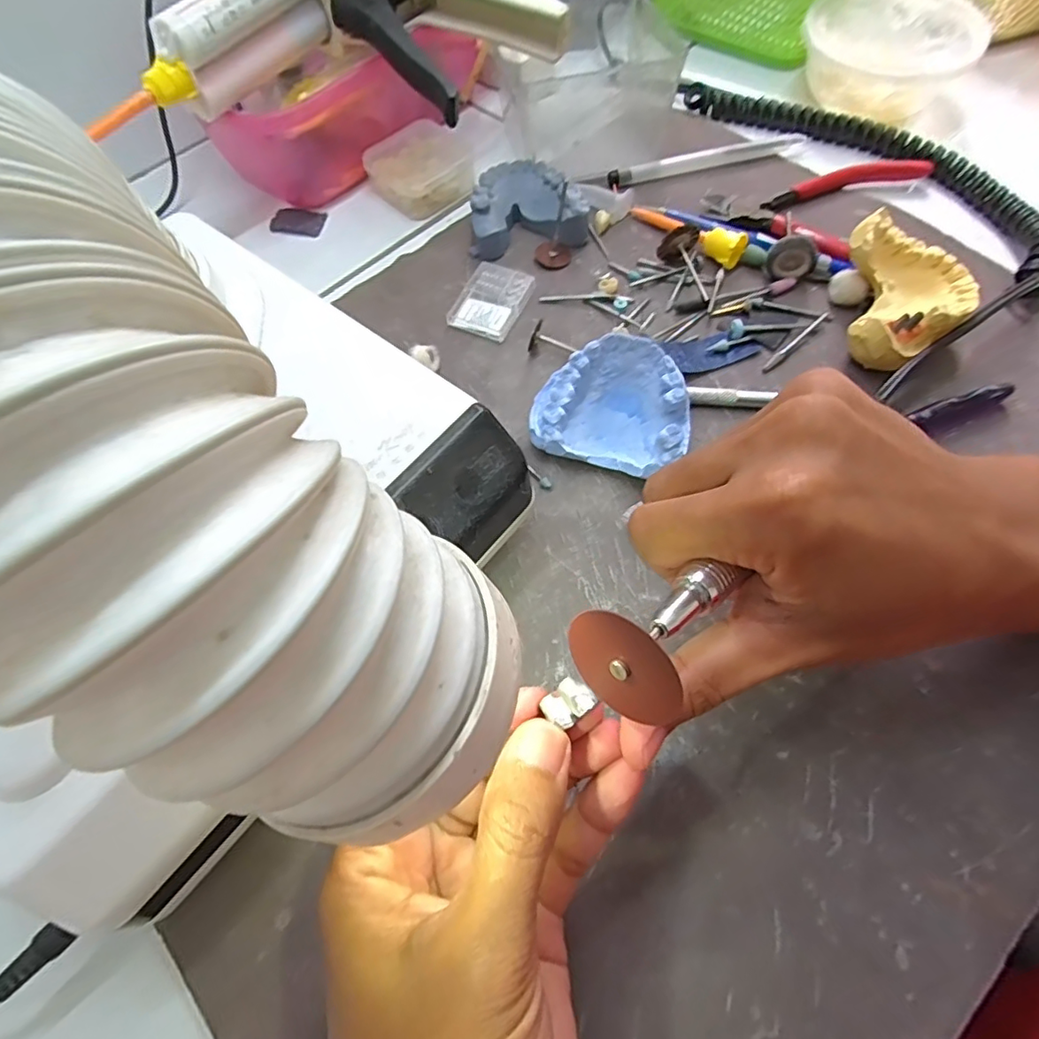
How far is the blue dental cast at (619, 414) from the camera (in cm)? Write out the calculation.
Edge pixels: (528, 414), (691, 414)
Physical span ≈ 7.3 cm
Apparent span = 691 - 528 = 163 px
Focal length ≈ 570 px
Depth = focal length * physical span / apparent span = 570 * 7.3 / 163 = 25.5 cm
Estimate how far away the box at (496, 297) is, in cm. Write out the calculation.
Edge pixels: (512, 268), (472, 334)
Physical span ≈ 4.2 cm
Apparent span = sqrt((512 - 472)^2 + (334 - 268)^2) = 77 px
Depth = focal length * physical span / apparent span = 570 * 4.2 / 77 = 31.1 cm
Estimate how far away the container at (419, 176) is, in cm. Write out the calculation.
Edge pixels: (379, 195), (469, 143)
Physical span ≈ 6.6 cm
Apparent span = sqrt((469 - 379)^2 + (195 - 143)^2) = 104 px
Depth = focal length * physical span / apparent span = 570 * 6.6 / 104 = 36.2 cm
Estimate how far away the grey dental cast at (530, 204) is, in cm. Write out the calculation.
Edge pixels: (470, 210), (590, 210)
Physical span ≈ 7.0 cm
Apparent span = 590 - 470 = 120 px
Depth = focal length * physical span / apparent span = 570 * 7.0 / 120 = 33.2 cm
